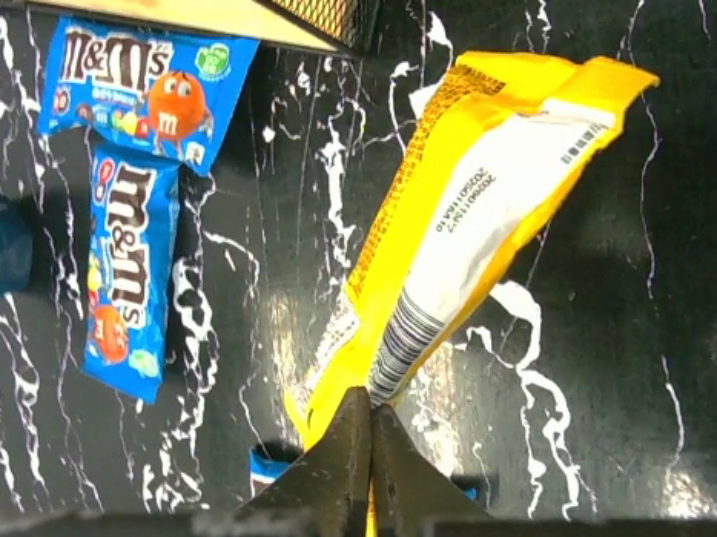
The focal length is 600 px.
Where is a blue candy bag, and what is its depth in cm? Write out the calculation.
Pixel: (158, 94)
Edges: (127, 146), (157, 32)
Size in the image = √((157 - 127)² + (146 - 32)²) = 118 px
True size ≈ 5.6 cm
Depth = focal length · true size / size in the image = 600 · 5.6 / 118 = 28.5 cm
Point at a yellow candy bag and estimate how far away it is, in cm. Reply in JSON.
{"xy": [513, 125], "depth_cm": 12.5}
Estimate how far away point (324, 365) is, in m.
0.170
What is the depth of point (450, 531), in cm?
3.4
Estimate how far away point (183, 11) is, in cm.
27.4
